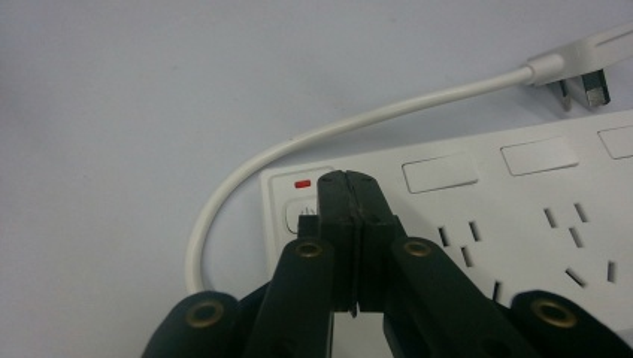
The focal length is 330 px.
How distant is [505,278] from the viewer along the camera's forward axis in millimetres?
122

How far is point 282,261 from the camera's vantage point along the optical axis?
69 mm

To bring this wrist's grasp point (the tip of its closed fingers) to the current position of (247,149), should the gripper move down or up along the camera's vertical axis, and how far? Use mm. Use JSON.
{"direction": "up", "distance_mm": 24}

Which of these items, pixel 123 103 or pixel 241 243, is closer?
pixel 241 243

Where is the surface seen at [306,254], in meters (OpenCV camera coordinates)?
(-0.002, 0.017, 0.072)

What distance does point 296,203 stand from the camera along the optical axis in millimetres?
135

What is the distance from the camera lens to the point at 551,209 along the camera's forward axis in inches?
5.18

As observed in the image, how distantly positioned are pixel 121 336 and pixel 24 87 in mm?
167

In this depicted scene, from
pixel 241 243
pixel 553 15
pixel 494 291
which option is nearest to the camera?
pixel 494 291

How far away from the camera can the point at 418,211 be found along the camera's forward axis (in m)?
0.133

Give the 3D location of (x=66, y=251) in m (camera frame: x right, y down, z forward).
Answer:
(-0.122, 0.035, 0.158)

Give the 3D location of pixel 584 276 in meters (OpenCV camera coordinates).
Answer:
(0.102, 0.037, 0.121)

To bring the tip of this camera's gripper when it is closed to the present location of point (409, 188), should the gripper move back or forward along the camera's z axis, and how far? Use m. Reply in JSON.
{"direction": "forward", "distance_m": 0.025}

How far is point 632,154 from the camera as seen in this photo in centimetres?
13.9

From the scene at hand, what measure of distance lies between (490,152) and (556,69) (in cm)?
6.1

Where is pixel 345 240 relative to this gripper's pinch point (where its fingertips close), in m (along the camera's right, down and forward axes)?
(-0.002, 0.007, -0.034)

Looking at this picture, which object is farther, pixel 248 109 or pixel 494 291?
pixel 248 109

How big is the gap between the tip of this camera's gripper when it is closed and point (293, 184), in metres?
0.033

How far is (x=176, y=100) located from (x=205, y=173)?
0.171ft

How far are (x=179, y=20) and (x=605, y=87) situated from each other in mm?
254

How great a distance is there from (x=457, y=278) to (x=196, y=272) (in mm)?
117

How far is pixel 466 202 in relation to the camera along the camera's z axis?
0.440 feet

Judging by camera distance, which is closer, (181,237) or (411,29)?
(181,237)

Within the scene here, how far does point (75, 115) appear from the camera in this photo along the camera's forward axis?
188 mm

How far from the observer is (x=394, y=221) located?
0.273 feet

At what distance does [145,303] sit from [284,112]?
118 mm

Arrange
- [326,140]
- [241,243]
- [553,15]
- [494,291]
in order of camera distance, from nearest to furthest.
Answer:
[494,291], [241,243], [326,140], [553,15]
